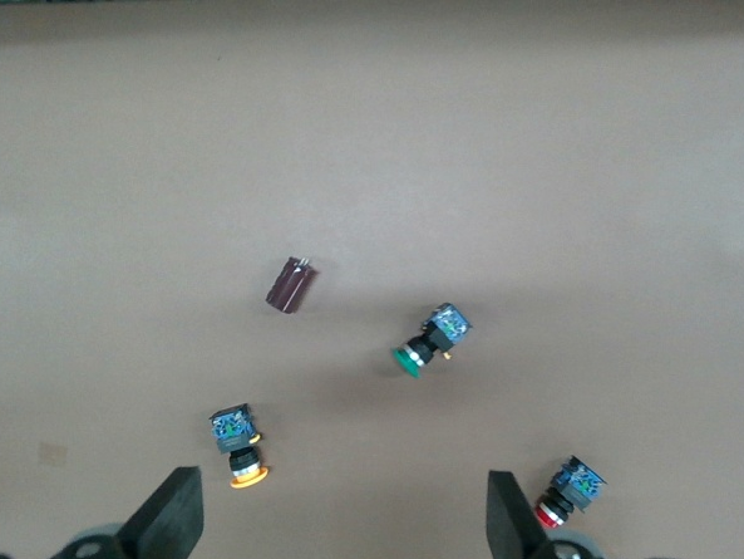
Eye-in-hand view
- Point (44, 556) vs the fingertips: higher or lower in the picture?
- In the picture, point (44, 556) appears lower than the fingertips.
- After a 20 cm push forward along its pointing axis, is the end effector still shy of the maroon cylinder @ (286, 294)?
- Yes
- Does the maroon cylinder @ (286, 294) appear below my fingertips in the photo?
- No.
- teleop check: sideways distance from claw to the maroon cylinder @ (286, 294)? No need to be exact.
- The side offset from the fingertips to the maroon cylinder @ (286, 294) works out to 8 cm left.
